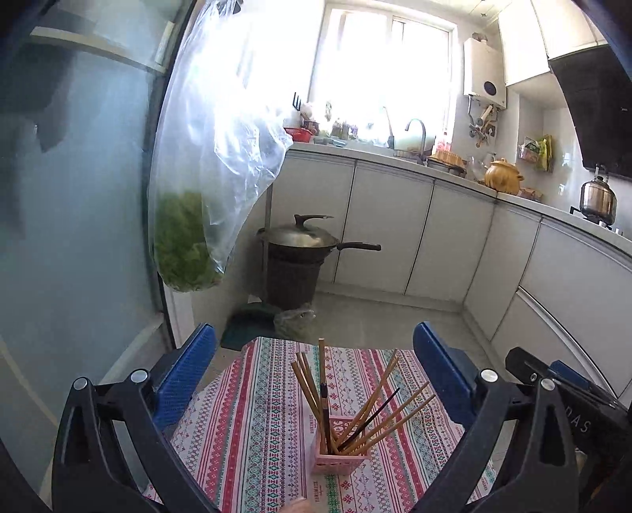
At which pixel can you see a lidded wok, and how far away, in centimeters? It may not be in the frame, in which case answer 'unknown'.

(x=300, y=237), 95.1 centimeters

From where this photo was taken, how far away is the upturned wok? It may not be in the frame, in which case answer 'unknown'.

unknown

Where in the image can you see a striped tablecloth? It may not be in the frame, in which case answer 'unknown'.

(x=257, y=414)

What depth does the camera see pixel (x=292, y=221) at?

Pixel (x=292, y=221) sits about 120.3 centimeters away.

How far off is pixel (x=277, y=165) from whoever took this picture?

It's roughly 28.9 centimeters from the lens.

